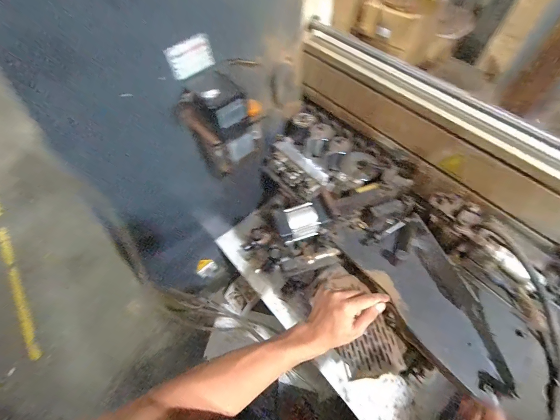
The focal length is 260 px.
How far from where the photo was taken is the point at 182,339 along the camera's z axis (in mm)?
1369

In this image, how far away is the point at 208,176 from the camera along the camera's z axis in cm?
85.7

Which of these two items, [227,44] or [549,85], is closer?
[227,44]

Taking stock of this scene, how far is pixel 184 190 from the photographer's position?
84.4 cm

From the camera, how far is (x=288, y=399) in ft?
3.759

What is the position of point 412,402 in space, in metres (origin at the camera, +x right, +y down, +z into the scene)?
(0.366, 0.534, 0.726)

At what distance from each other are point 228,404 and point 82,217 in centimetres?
148.9

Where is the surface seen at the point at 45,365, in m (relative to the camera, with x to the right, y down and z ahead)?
(-1.269, 0.842, 1.423)

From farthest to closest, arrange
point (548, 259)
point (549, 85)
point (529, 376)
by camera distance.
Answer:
1. point (549, 85)
2. point (529, 376)
3. point (548, 259)

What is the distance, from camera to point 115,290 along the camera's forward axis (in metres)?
1.553

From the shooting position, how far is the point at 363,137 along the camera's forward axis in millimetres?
734

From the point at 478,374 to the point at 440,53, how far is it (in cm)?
242.7

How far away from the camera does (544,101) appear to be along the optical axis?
1.876 metres

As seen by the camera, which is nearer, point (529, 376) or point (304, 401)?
point (529, 376)

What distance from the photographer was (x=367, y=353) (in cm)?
57.7

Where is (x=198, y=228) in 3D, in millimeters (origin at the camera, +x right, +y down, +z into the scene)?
(-298, 68, 962)

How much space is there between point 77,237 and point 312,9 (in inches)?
63.69

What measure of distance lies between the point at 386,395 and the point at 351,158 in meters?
0.690

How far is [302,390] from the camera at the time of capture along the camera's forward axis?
1.173 meters

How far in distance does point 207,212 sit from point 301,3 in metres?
0.664

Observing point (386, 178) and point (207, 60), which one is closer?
point (207, 60)

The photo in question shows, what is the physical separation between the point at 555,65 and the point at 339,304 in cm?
245.8

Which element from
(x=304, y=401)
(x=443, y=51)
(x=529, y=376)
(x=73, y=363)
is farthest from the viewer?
(x=443, y=51)
